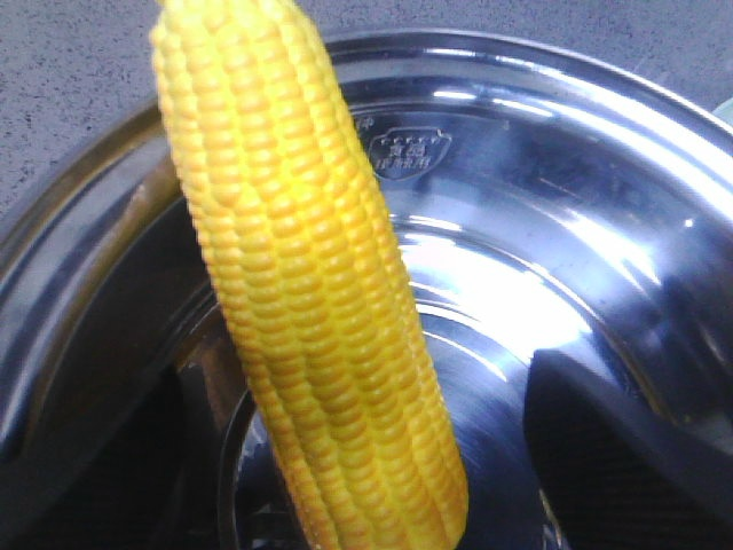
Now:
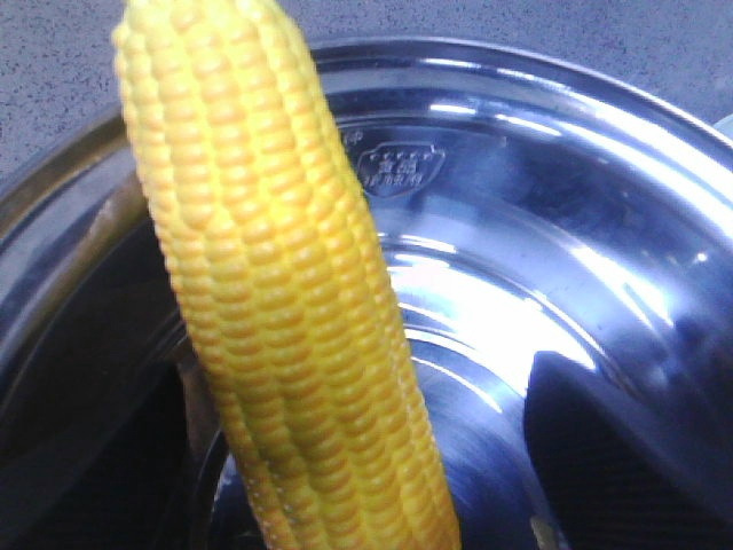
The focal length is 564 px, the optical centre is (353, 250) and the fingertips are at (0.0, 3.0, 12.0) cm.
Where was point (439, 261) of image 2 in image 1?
[445, 240]
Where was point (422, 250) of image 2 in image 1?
[429, 229]
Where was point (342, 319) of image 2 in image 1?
[357, 286]
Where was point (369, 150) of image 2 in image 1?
[380, 135]
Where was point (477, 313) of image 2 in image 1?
[483, 289]
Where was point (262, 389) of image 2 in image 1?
[287, 347]
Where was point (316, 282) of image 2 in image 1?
[333, 253]
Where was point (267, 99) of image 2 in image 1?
[288, 90]
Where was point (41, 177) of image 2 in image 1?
[84, 164]
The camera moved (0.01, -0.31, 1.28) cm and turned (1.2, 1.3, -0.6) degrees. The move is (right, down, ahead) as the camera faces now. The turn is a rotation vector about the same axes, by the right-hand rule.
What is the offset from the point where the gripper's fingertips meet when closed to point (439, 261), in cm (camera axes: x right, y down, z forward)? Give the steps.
In image 1: (445, 240)
Lens distortion: small
With the camera's turn undone = (445, 240) rotated by (-1.2, -1.3, 0.6) degrees = (432, 253)
Disparity in y = 253 - 261 = -8 px, too small to triangulate
Estimated depth ≈ 20.6 cm
Right of the camera = (x - centre x) × depth / focal length = (439 - 353) × 20.6 / 564 = 3.1 cm
Down from the camera = (y - centre y) × depth / focal length = (261 - 250) × 20.6 / 564 = 0.4 cm
Offset = (right, down, depth) - fingertips = (3.1, 0.4, 20.6) - (0.0, 3.0, 12.0) = (3.1, -2.6, 8.6) cm
Between the fingers? no
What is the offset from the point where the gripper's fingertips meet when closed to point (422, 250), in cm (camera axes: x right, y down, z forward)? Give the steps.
In image 1: (429, 229)
Lens distortion: small
With the camera's turn undone = (429, 229) rotated by (-1.2, -1.3, 0.6) degrees = (416, 242)
Disparity in y = 242 - 250 = -8 px, too small to triangulate
Estimated depth ≈ 20.4 cm
Right of the camera = (x - centre x) × depth / focal length = (422 - 353) × 20.4 / 564 = 2.5 cm
Down from the camera = (y - centre y) × depth / focal length = (250 - 250) × 20.4 / 564 = 0.0 cm
Offset = (right, down, depth) - fingertips = (2.5, 0.0, 20.4) - (0.0, 3.0, 12.0) = (2.5, -3.0, 8.4) cm
Between the fingers? no
